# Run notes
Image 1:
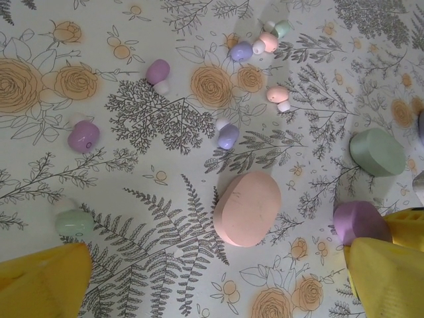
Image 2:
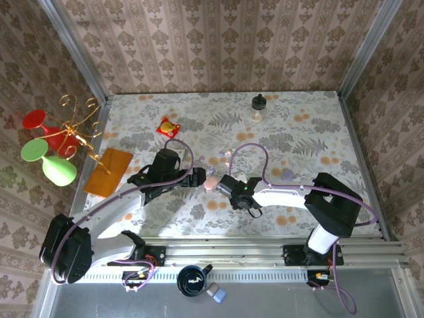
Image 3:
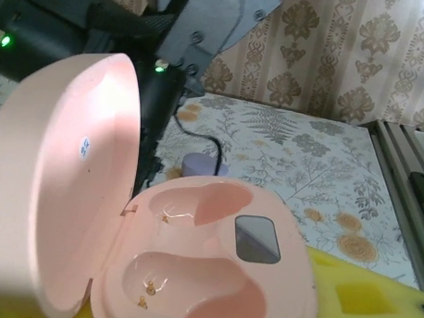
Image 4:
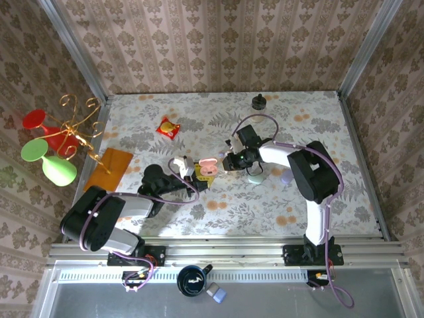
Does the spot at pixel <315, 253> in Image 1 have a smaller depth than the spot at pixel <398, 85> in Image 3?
yes
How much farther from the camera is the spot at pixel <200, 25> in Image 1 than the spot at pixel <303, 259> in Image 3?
17 cm
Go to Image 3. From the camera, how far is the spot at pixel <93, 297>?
6 cm
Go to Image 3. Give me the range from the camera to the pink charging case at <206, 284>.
7 cm
